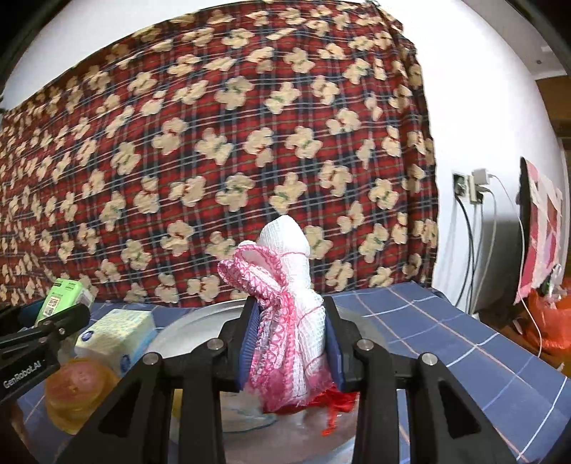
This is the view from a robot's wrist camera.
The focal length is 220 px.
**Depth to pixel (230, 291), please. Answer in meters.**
0.461 meters

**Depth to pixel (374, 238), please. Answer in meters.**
0.482 meters

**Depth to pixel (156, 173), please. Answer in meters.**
0.365 meters

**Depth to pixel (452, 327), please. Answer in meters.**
0.280 meters

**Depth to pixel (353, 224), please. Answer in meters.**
0.463 meters

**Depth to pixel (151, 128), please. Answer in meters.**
0.337 meters

